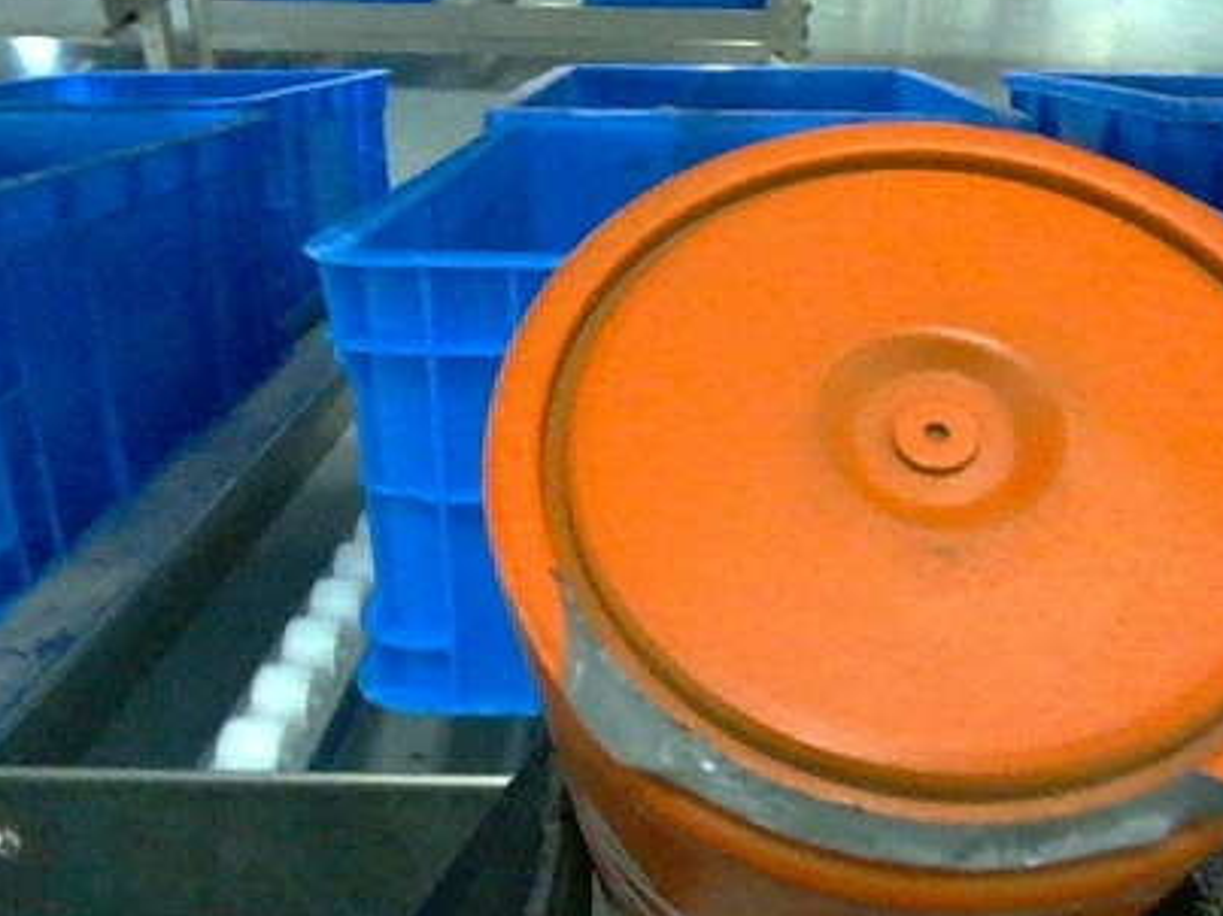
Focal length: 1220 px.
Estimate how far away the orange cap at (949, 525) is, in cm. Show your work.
True size ≈ 3.8 cm
Edge pixels: (949, 128), (949, 817)
Size in pixels = 817 - 128 = 689 px
Depth = focal length · true size / size in pixels = 1220 · 3.8 / 689 = 6.7 cm
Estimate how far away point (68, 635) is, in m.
0.434
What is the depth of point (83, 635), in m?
0.437
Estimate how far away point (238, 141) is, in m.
0.738
